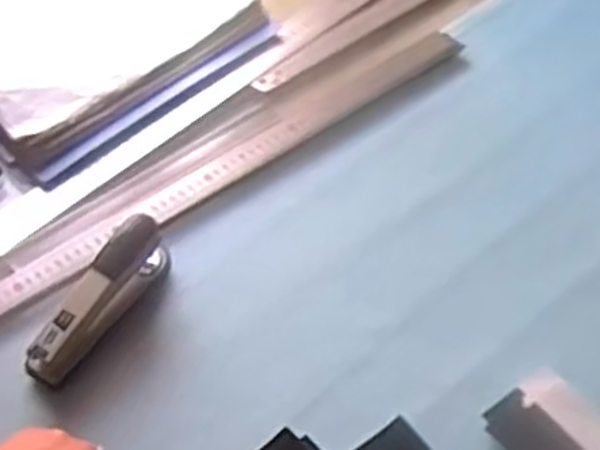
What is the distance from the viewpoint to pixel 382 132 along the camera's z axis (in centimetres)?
91.4

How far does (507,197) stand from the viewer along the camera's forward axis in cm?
87.7

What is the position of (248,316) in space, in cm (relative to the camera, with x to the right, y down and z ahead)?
(-4.3, 7.5, 75.8)

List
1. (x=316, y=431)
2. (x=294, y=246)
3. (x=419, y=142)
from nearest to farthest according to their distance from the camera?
(x=316, y=431), (x=294, y=246), (x=419, y=142)

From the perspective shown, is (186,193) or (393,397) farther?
(186,193)

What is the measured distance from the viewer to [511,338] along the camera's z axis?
773 mm

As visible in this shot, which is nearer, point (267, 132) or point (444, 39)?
point (267, 132)

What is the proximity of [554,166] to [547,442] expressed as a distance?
0.979ft

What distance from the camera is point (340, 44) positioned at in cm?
97.2

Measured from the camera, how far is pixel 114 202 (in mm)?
806

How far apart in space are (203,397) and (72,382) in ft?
0.341

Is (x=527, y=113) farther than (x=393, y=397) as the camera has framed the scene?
Yes

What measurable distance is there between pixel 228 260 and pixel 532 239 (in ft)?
0.867

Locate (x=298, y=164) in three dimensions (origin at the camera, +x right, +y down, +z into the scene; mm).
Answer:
(-3, -57, 877)

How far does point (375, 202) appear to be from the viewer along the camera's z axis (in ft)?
2.822

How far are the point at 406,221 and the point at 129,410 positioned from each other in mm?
308

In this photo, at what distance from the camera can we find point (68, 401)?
69.6cm

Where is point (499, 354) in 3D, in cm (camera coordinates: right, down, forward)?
(15.2, 10.2, 76.1)

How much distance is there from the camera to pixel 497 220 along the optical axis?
85.8cm

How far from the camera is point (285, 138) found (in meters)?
0.887

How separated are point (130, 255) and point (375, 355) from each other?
21.0cm

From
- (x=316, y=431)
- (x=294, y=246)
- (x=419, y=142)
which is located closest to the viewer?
(x=316, y=431)

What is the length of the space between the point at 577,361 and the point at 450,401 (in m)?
0.109
